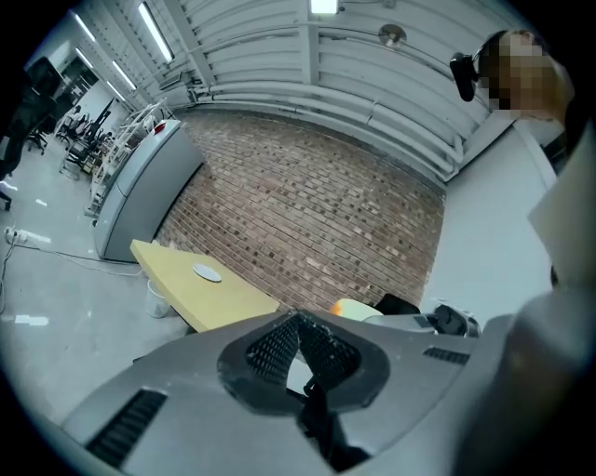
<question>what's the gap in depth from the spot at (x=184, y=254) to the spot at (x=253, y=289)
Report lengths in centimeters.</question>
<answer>Roughly 17.2 cm farther from the camera.</answer>
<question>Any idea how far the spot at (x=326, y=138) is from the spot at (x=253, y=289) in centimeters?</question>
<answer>Roughly 171.5 cm.</answer>
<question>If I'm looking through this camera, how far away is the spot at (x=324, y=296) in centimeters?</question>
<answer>Looks like 104.7 cm.</answer>
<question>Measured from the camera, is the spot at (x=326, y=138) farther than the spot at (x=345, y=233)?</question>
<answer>yes</answer>
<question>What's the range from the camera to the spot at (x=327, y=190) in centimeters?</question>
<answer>Close to 124.4 cm.</answer>
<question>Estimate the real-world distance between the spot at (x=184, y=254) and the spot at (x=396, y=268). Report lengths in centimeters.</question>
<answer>It's about 154.8 cm.</answer>
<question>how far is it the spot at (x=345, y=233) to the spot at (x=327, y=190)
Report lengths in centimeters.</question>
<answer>44.1 cm or so.</answer>
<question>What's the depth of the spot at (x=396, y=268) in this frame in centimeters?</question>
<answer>Estimated at 104.8 cm.</answer>
